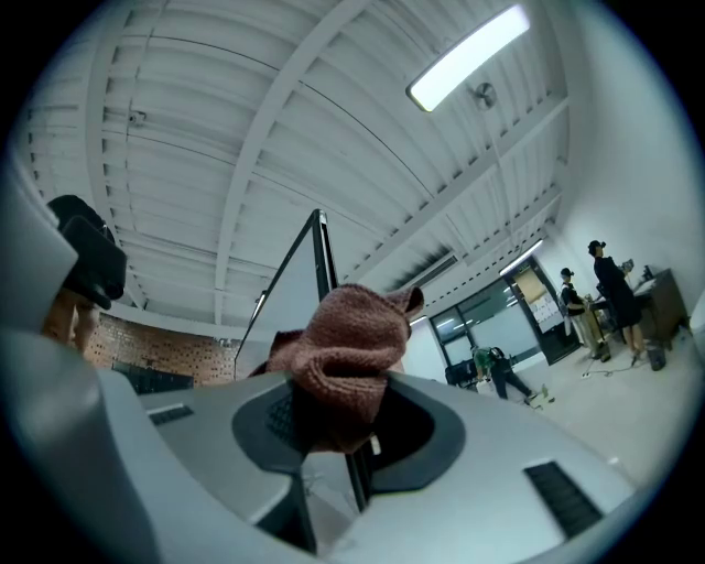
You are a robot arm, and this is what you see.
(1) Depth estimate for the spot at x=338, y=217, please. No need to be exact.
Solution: 1.5 metres.
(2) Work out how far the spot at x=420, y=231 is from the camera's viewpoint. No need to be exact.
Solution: 1.7 metres.
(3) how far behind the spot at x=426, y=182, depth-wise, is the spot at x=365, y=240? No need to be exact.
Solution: 0.5 metres.
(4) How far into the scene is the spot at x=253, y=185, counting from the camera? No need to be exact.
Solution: 1.1 metres.
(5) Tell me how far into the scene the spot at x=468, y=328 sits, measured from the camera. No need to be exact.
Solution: 3.8 metres.
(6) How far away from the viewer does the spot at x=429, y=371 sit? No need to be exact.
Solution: 4.0 metres.
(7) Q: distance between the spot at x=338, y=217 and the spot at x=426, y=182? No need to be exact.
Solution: 0.9 metres.
